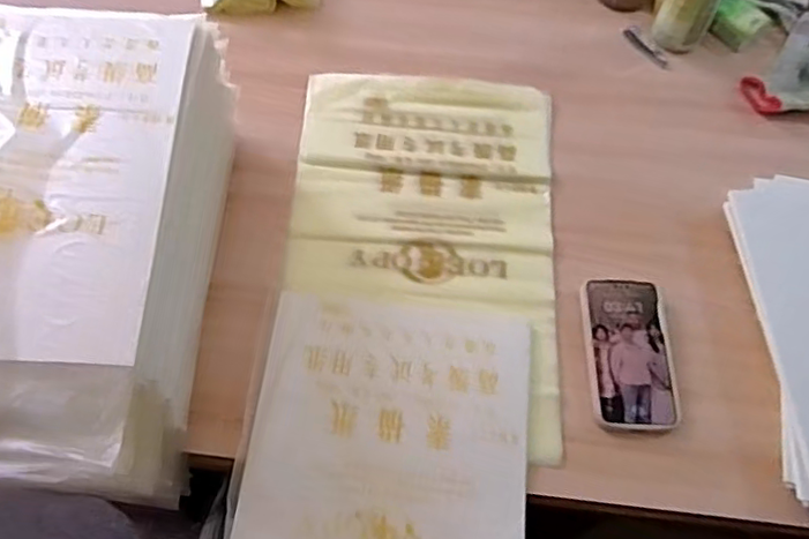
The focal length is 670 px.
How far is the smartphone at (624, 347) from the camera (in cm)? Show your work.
Edge pixels: (620, 280), (639, 432)
Actual size across the line of sight: about 15.7 cm
Size in the image = sqrt((639 - 620)^2 + (432 - 280)^2) = 153 px
Depth = focal length * actual size / size in the image = 670 * 15.7 / 153 = 68.8 cm
